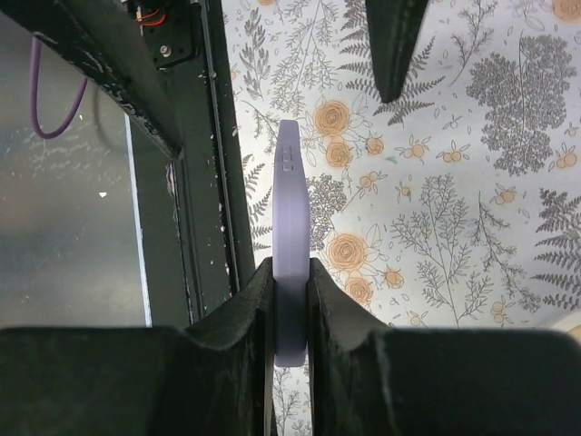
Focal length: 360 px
Input: Which is the closer of the two, the spot at pixel (287, 23) or the spot at pixel (475, 216)?
Output: spot at pixel (475, 216)
Input: Could you estimate how far the spot at pixel (324, 178) is from the camera, in cm? Just the number.
Output: 39.2
Input: What's the camera's distance to the spot at pixel (365, 188), in cm? Just the number.
Output: 37.7
Input: The spot at pixel (63, 224) vs the spot at pixel (347, 113), which is nearer the lens?
Output: spot at pixel (347, 113)
Input: How far from the camera would you say the spot at pixel (475, 300) is, in cm? Just the number.
Output: 34.2
Input: Find the real distance, not the image one, between the spot at pixel (347, 113) and the spot at pixel (475, 216). I need it in cm. Just the number.
Output: 16.8
Input: what's the real distance the spot at pixel (475, 300) to the spot at pixel (63, 224)
I need it in cm. Just the number.
Output: 54.0
